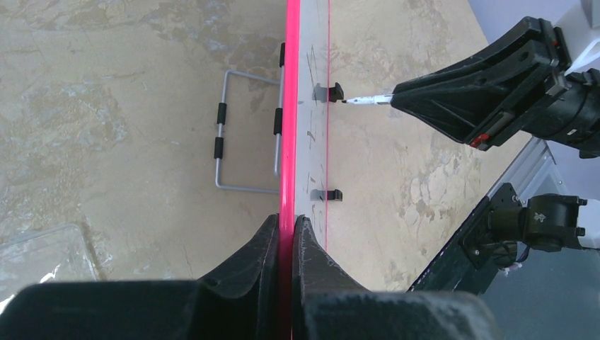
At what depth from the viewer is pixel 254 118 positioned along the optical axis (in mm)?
404

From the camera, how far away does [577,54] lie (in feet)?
0.698

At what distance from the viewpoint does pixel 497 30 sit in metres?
0.657

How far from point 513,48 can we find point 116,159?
394mm

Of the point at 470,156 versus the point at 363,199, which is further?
the point at 470,156

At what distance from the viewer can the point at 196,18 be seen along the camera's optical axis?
1.260 feet

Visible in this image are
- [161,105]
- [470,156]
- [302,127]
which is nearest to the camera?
[302,127]

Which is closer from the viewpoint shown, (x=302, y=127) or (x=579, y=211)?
(x=302, y=127)

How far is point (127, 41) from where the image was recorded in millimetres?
346

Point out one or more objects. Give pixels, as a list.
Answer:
- grey wire stand [244,134]

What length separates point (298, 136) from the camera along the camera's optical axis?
13.5 cm

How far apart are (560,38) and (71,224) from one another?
463mm

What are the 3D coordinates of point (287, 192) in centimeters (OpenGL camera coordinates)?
(-0.7, -0.8, -12.3)

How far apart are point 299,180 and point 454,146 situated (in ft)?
1.748

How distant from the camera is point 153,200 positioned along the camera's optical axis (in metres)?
0.339

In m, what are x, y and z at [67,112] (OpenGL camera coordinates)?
(-0.246, 0.062, -0.312)

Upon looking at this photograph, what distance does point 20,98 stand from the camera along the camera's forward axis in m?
0.296

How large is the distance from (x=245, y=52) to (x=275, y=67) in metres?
0.045
